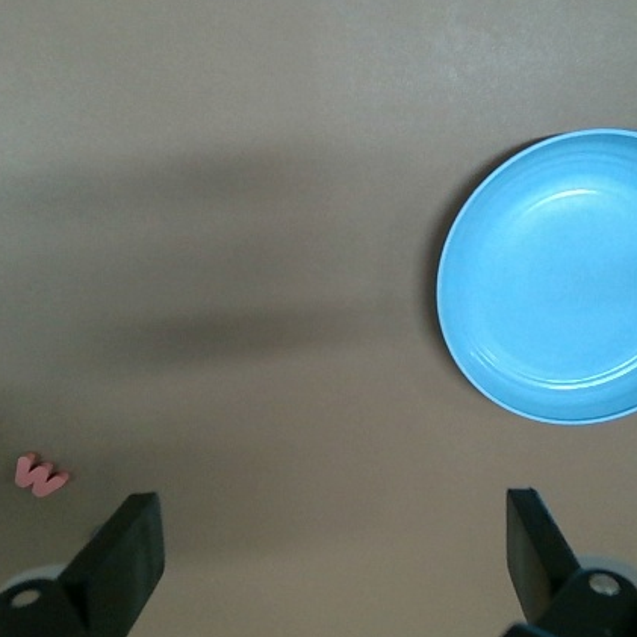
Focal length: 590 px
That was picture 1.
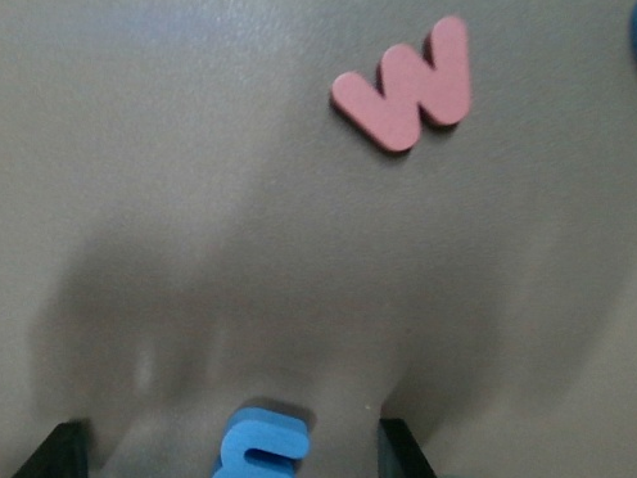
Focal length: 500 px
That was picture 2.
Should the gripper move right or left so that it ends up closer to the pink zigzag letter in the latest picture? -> Right
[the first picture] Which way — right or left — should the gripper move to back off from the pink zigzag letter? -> Right
